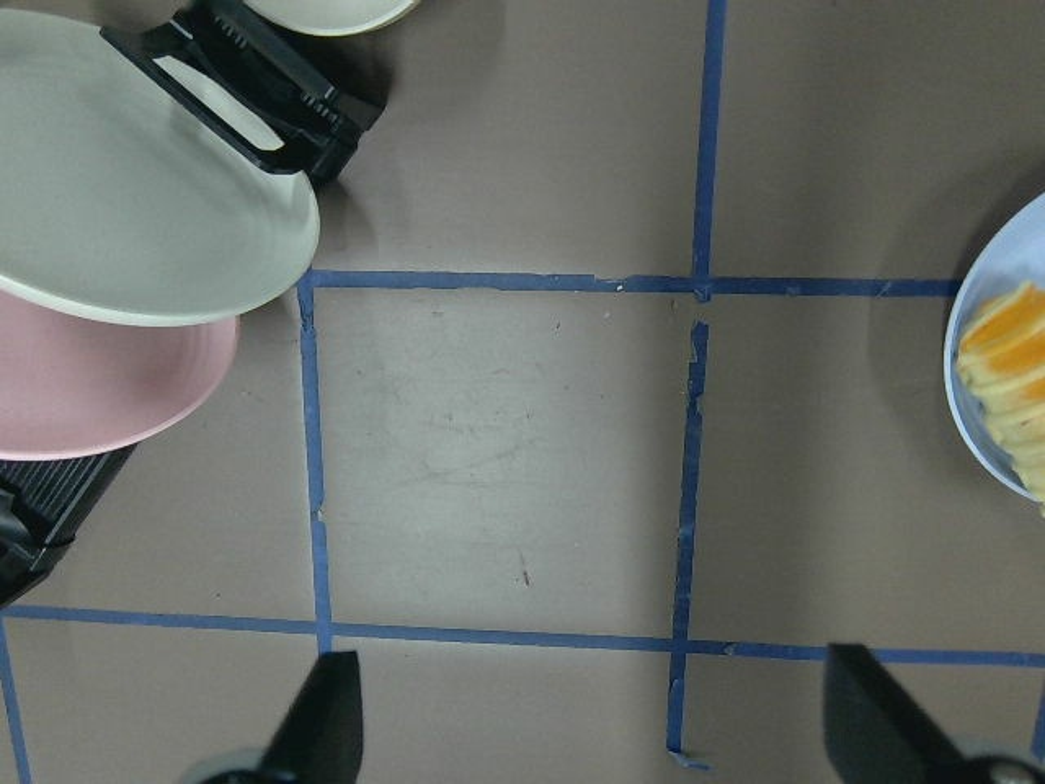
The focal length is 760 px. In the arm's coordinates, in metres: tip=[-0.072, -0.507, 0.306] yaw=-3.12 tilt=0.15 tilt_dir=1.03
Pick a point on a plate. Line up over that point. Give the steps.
Plate: at (139, 221)
Going straight down, the gripper lands at: (587, 369)
Error right in the picture ≈ -0.220 m
Error up in the picture ≈ 0.093 m
Picture right, in the arm's axes = (cos(yaw), sin(yaw)) = (cos(-3.12), sin(-3.12)) = (-1.000, -0.022)
Picture up, in the arm's axes = (-sin(yaw), cos(yaw)) = (0.022, -1.000)
Move = error right · picture right + error up · picture up = -0.220 · (-1.000, -0.022) + 0.093 · (0.022, -1.000) = (0.222, -0.088) m
Target = tip + move = (-0.072, -0.507) + (0.222, -0.088) = (0.150, -0.595) m
Length of the move = √(0.222² + (-0.088)²) = 0.239 m
Lined up before moving (within 0.02 m)? 0.239 ≥ 0.02, so no
